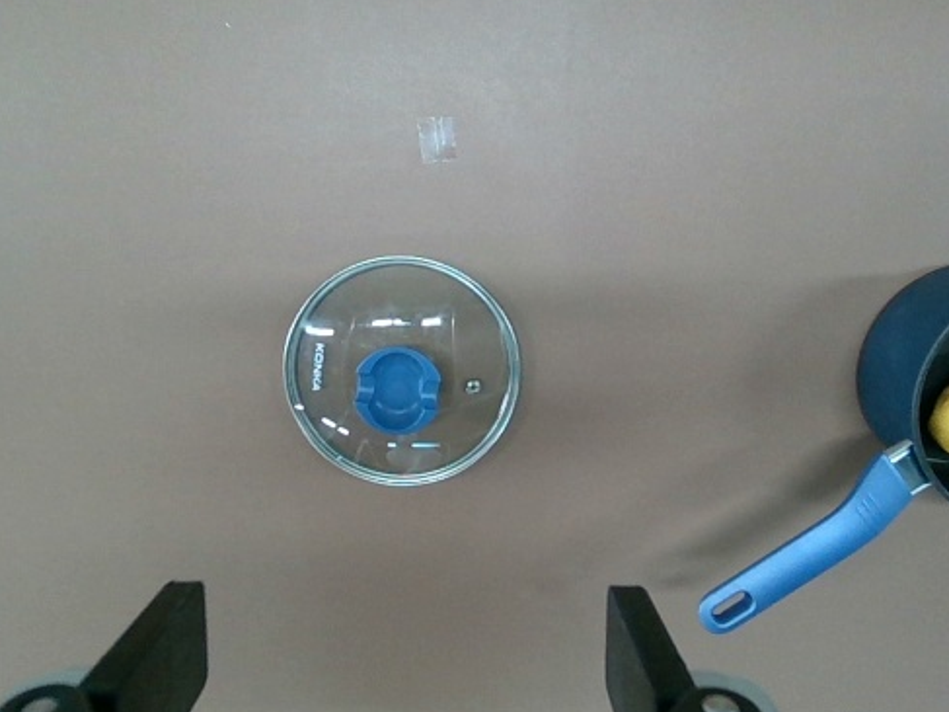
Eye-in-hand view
will need to grip the blue knob, how wide is it
=> The width of the blue knob is 0.053 metres.
Tell me how far into the scene the blue knob sits, measured from the camera.
=> From the viewpoint of this photo, the blue knob is 0.502 metres away.
